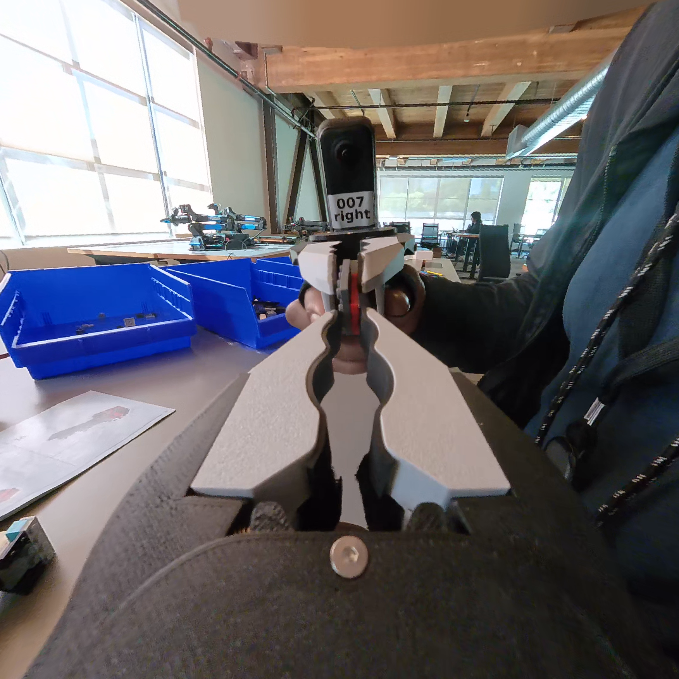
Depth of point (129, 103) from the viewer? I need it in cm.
313.9 centimetres
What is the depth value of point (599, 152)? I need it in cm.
22.2 centimetres
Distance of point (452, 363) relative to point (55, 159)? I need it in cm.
356.9 centimetres
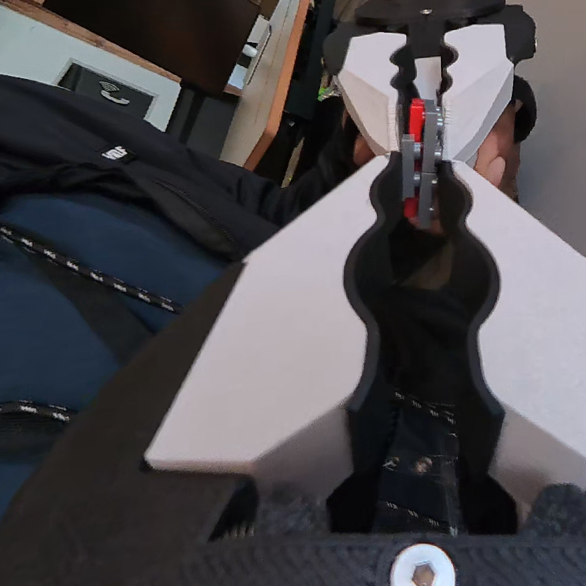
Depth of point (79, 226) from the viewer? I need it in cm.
33.8 centimetres
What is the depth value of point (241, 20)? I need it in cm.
214.6 centimetres
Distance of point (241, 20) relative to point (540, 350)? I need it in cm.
236.8 centimetres
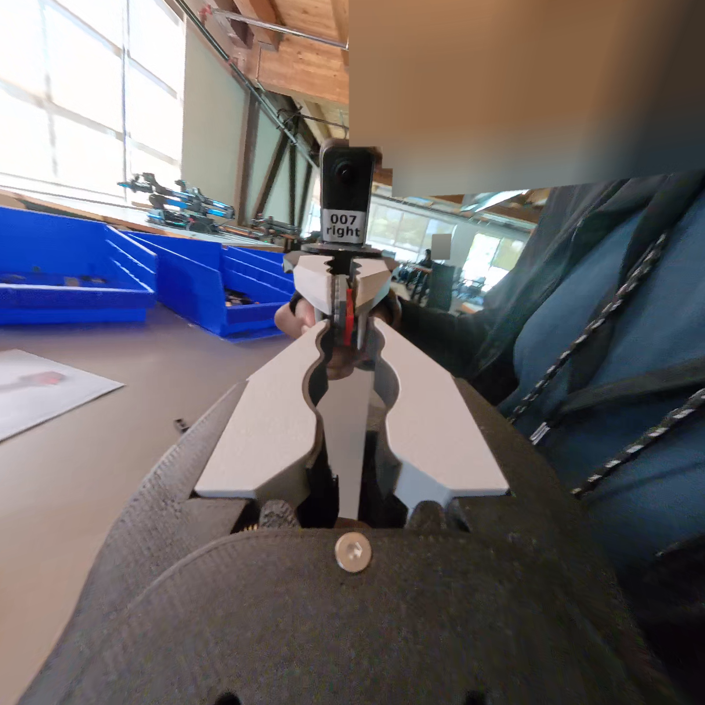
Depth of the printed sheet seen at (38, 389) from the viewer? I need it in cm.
26.6 centimetres
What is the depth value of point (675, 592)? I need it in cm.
11.1 centimetres
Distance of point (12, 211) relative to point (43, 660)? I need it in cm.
66.4 centimetres
